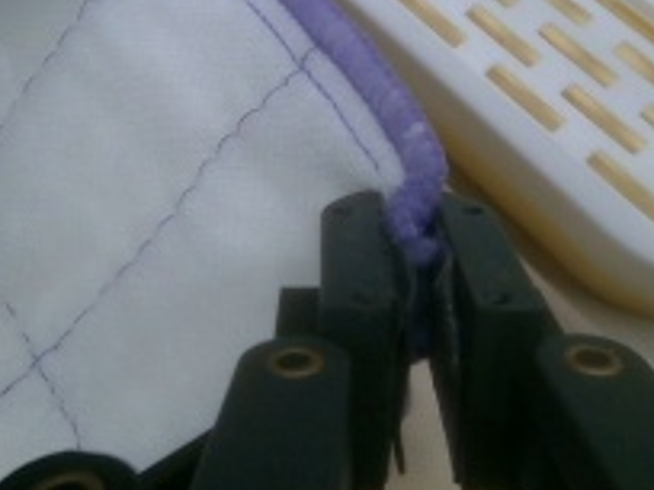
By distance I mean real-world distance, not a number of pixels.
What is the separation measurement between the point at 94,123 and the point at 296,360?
0.260 ft

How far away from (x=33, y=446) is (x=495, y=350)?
9.7 cm

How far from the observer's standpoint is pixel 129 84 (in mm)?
125

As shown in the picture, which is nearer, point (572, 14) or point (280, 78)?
point (280, 78)

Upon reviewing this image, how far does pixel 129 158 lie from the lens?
12.5 centimetres

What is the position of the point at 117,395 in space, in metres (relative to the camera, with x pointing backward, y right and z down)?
(-0.126, -0.037, 0.027)

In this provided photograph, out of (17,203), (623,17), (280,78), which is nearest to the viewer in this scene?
(280,78)

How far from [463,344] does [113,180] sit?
0.077 m

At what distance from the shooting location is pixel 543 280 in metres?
0.157

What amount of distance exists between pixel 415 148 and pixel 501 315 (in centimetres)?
3.2

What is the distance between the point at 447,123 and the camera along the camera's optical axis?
0.524ft

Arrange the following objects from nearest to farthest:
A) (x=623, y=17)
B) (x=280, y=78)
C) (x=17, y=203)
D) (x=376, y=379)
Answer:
(x=376, y=379) < (x=280, y=78) < (x=17, y=203) < (x=623, y=17)

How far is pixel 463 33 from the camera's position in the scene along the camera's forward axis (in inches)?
6.62

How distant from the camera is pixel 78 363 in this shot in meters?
0.134

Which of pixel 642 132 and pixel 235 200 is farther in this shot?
pixel 642 132

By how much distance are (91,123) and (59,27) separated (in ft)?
0.075

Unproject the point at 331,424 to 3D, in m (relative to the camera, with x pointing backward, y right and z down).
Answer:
(-0.061, 0.000, 0.015)

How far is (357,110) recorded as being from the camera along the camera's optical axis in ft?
0.332

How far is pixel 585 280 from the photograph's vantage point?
153 millimetres

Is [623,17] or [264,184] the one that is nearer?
[264,184]

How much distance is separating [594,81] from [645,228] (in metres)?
0.044

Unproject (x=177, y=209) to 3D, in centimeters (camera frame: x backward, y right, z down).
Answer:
(-11.9, -2.5, -0.6)

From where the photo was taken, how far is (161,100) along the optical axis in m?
0.121
